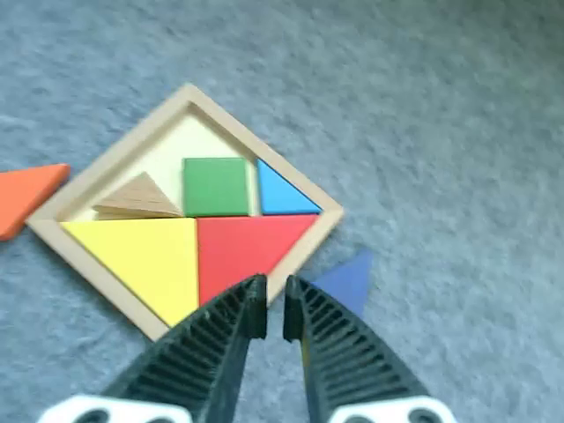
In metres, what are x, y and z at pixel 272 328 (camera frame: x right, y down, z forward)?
(-0.011, 0.062, 0.210)

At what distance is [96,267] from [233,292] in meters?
0.12

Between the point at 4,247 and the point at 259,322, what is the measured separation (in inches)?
6.52

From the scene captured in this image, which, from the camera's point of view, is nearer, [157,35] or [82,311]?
[82,311]

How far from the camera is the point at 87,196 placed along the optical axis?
215mm

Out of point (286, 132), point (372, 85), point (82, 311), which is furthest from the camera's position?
point (372, 85)

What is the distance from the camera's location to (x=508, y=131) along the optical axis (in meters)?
0.28

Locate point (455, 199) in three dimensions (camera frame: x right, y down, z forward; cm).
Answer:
(10.3, -0.8, 25.2)

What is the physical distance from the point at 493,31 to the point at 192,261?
28.5 cm

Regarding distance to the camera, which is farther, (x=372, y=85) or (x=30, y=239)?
(x=372, y=85)

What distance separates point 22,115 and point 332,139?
0.18m

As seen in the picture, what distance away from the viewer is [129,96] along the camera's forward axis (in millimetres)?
243

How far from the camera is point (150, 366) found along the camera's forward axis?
0.08m

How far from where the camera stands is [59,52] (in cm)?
24.5

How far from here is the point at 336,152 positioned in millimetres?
251

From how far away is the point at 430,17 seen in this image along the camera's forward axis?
30.4cm

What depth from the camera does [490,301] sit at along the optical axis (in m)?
0.23

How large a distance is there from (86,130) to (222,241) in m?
0.10

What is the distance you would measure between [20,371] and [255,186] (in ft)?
0.48

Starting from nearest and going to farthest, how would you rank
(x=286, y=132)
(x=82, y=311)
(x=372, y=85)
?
1. (x=82, y=311)
2. (x=286, y=132)
3. (x=372, y=85)

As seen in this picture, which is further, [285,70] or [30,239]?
[285,70]

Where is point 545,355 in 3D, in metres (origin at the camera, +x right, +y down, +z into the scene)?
(0.145, 0.082, 0.228)

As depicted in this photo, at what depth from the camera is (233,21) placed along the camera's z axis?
272 millimetres
